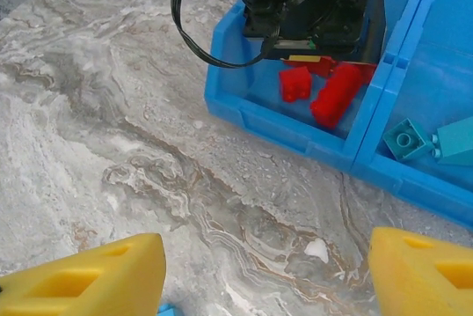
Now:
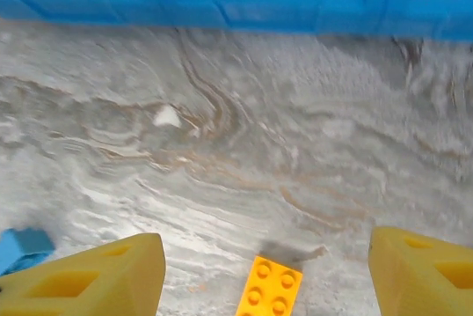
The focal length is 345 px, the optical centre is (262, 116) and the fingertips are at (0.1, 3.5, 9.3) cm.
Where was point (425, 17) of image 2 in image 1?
out of view
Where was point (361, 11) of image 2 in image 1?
out of view
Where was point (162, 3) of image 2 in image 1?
[357, 162]
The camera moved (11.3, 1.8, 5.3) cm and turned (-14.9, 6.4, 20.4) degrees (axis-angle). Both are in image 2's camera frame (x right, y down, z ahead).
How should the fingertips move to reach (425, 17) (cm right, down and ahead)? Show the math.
Same point in image 1: out of view, so can't triangulate
Depth ≈ 22.0 cm
Right of the camera = (x - centre x) × depth / focal length = (425 - 262) × 22.0 / 345 = 10.4 cm
Down from the camera = (y - centre y) × depth / focal length = (17 - 116) × 22.0 / 345 = -6.3 cm
From the fingertips = (right, down, depth) - fingertips = (10.4, -6.3, 22.0) - (0.1, 3.5, 9.3) = (10.3, -9.8, 12.7) cm
Between the fingers? no
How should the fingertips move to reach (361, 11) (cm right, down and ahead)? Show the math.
Same point in image 1: out of view, so can't triangulate
Depth ≈ 22.4 cm
Right of the camera = (x - centre x) × depth / focal length = (361 - 262) × 22.4 / 345 = 6.4 cm
Down from the camera = (y - centre y) × depth / focal length = (11 - 116) × 22.4 / 345 = -6.8 cm
From the fingertips = (right, down, depth) - fingertips = (6.4, -6.8, 22.4) - (0.1, 3.5, 9.3) = (6.3, -10.3, 13.1) cm
Between the fingers? no
